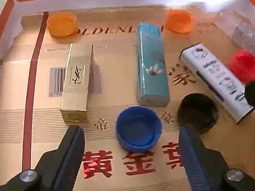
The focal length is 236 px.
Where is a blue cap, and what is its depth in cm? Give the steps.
Location: (138, 127)
Edge pixels: (115, 129), (162, 129)
Size in pixels = 162 - 115 = 47 px
Physical size ≈ 3.1 cm
Depth = focal length × physical size / size in pixels = 236 × 3.1 / 47 = 15.6 cm
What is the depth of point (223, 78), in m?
0.183
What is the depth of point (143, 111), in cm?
15.7
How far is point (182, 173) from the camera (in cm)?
14.1
